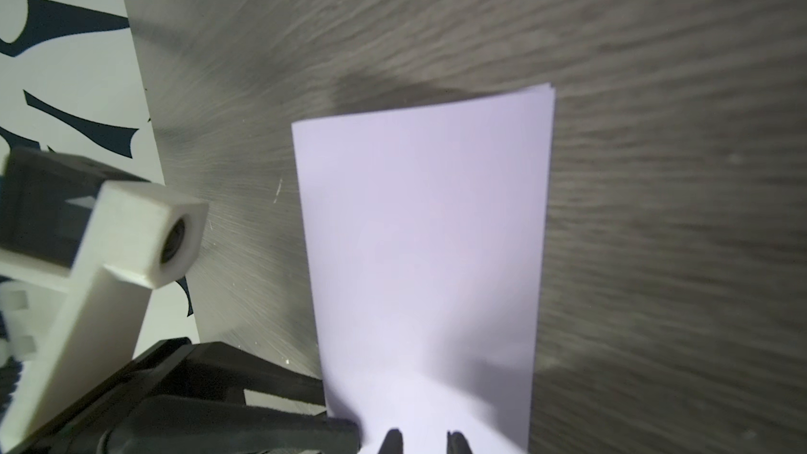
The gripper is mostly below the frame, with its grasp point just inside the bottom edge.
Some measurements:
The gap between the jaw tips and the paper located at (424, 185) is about 2.9 inches.
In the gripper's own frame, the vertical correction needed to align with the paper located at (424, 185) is 2.5 inches up.
